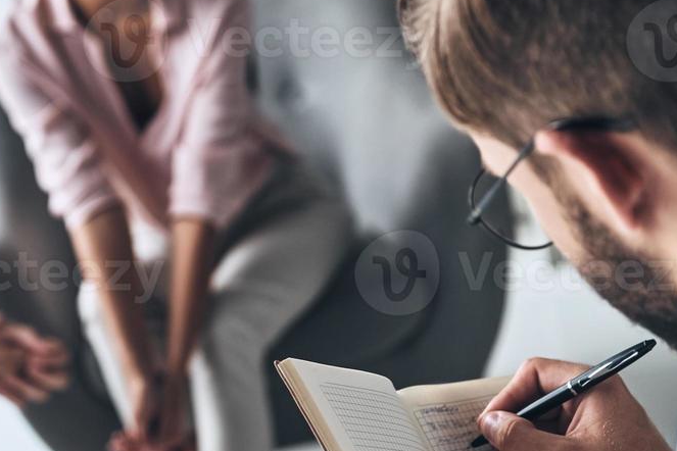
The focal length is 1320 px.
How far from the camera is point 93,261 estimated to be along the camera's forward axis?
1.92m

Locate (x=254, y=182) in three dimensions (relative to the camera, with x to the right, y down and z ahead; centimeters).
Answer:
(-13, -7, 203)

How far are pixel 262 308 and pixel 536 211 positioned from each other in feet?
4.16

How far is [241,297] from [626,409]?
1176 millimetres

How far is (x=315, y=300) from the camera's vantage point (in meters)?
1.97

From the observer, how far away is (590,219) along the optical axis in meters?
0.63

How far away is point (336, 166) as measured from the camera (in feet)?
7.22

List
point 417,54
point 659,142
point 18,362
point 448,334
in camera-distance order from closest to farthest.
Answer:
point 659,142 → point 417,54 → point 18,362 → point 448,334

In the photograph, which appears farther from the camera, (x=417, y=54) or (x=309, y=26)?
(x=309, y=26)

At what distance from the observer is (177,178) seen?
77.8 inches

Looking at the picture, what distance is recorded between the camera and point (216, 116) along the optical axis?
1.98 m

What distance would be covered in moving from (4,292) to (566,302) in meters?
1.26

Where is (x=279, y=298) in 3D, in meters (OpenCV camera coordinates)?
(-0.09, 0.11, 1.93)

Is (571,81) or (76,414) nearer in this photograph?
(571,81)

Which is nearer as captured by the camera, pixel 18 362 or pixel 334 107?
pixel 18 362

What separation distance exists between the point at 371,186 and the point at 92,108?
1.51 ft

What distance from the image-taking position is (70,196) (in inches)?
75.9

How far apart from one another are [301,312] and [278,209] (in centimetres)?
17

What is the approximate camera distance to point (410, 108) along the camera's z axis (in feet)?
6.86

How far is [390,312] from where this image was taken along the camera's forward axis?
1956 millimetres

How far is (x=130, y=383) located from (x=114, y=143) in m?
0.39

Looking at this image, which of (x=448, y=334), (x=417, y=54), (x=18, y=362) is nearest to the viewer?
(x=417, y=54)

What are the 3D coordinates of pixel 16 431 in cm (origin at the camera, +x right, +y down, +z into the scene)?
(-65, 41, 260)
